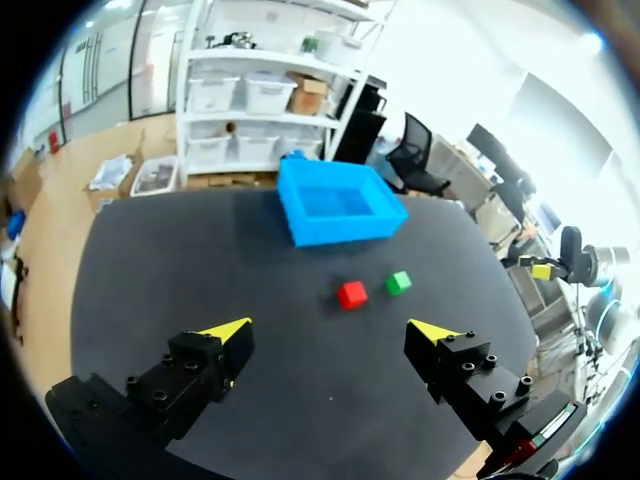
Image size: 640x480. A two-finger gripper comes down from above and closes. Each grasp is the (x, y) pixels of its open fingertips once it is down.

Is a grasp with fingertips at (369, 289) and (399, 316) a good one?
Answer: No

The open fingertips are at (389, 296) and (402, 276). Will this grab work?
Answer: Yes

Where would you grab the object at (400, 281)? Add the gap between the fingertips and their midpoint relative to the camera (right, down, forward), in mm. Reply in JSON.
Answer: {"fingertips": [[381, 272], [410, 297]], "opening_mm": 72, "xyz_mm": [122, 74, 367]}

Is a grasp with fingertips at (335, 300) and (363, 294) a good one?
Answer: Yes

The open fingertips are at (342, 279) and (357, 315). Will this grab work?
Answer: Yes

